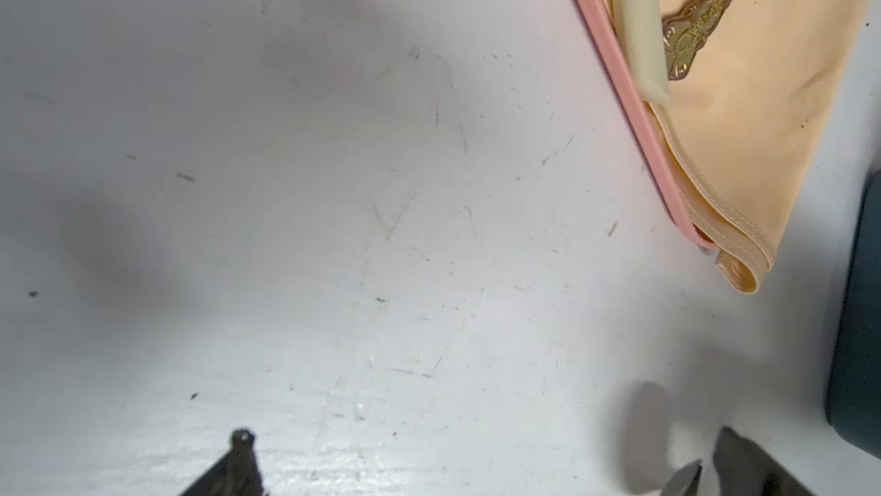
Before approaching the peach cloth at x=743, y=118, how far must I move horizontally and vertically to be lined up? I need it in cm. Round it. Use signs: + is right and down.
+14, +0
what's the forward distance to the peach cloth from the fingertips along the approach axis
I need it in cm. Round it.
19
